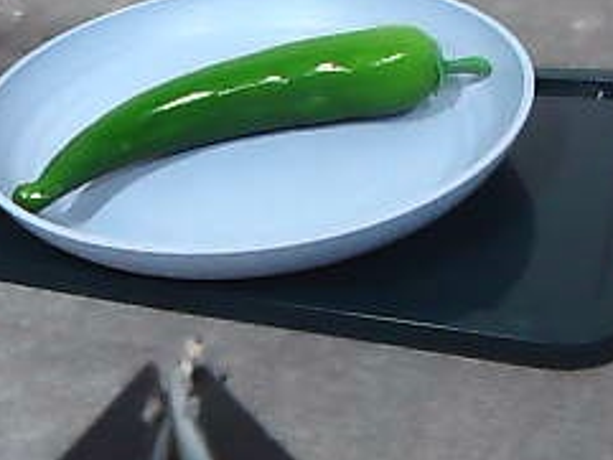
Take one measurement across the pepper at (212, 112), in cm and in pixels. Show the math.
Actual span ≈ 14.0 cm
Edges: (57, 153), (441, 53)
Span in the image = sqrt((441 - 57)^2 + (153 - 53)^2) = 397 px
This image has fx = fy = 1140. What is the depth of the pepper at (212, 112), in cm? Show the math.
Depth = focal length * actual span / span in the image = 1140 * 14.0 / 397 = 40.2 cm
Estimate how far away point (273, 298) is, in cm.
34.1
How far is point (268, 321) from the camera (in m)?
0.34
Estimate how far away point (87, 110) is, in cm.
44.9
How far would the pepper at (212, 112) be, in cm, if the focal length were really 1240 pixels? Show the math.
Depth = focal length * actual span / span in the image = 1240 * 14.0 / 397 = 43.7 cm
